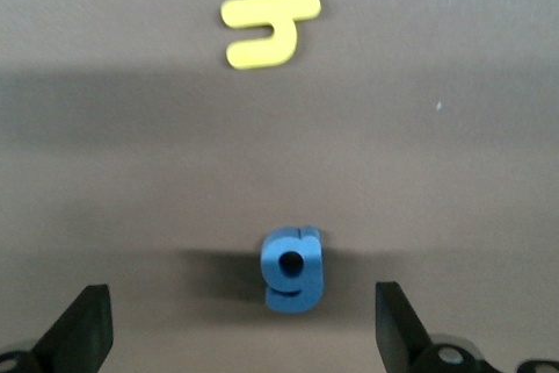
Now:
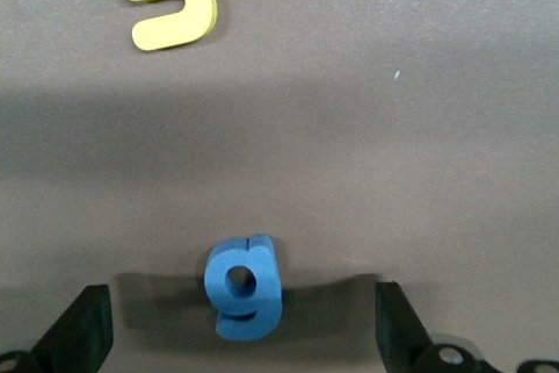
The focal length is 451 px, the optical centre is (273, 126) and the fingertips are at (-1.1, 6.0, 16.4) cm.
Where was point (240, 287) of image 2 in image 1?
[290, 267]
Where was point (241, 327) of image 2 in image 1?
[287, 301]
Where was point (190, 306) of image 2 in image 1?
[245, 277]
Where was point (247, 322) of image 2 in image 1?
[293, 298]
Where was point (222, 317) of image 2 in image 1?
[271, 291]
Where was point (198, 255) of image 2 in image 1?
[257, 237]
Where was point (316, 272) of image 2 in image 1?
[356, 256]
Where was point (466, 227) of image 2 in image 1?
[490, 222]
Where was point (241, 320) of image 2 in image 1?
[288, 295]
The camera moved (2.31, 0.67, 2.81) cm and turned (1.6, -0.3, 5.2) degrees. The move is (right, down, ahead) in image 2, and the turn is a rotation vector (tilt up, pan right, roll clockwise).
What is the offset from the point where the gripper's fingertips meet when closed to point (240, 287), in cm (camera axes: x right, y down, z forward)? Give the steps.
In image 1: (290, 267)
Lens distortion: small
Without the rotation = (290, 267) rotated by (-1.6, 0.3, -5.2) degrees = (306, 279)
Disparity in x = 306 − 240 = 66 px
Pixels from centre = 306 − 273 = 33 px
Depth = (focal length × move right − pixels from centre × move ahead) / disparity = (451 × 2.31 − 33 × 2.81) / 66 = (1041.81 − 92.73) / 66 = 949.08 / 66 = 14.4 cm
Right of the camera = (x − centre x) × depth / focal length = (240 − 273) × 14.4 / 451 = -1.1 cm
Down from the camera = (y − centre y) × depth / focal length = (287 − 126) × 14.4 / 451 = 5.1 cm
From the fingertips = (right, down, depth) − fingertips = (-1.1, 5.1, 14.4) − (-1.1, 6.0, 16.4) = (0.0, -0.9, -2.0) cm
Between the fingers? maybe
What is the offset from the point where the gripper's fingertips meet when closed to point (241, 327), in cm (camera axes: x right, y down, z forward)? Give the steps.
In image 1: (287, 301)
Lens distortion: small
Without the rotation = (287, 301) rotated by (-1.6, 0.3, -5.2) degrees = (306, 314)
Disparity in x = 306 − 241 = 65 px
Pixels from centre = 306 − 273 = 33 px
Depth = (focal length × move right − pixels from centre × move ahead) / disparity = (451 × 2.31 − 33 × 2.81) / 65 = (1041.81 − 92.73) / 65 = 949.08 / 65 = 14.6 cm
Right of the camera = (x − centre x) × depth / focal length = (241 − 273) × 14.6 / 451 = -1.0 cm
Down from the camera = (y − centre y) × depth / focal length = (327 − 126) × 14.6 / 451 = 6.5 cm
From the fingertips = (right, down, depth) − fingertips = (-1.0, 6.5, 14.6) − (-1.1, 6.0, 16.4) = (0.1, 0.5, -1.8) cm
Between the fingers? yes
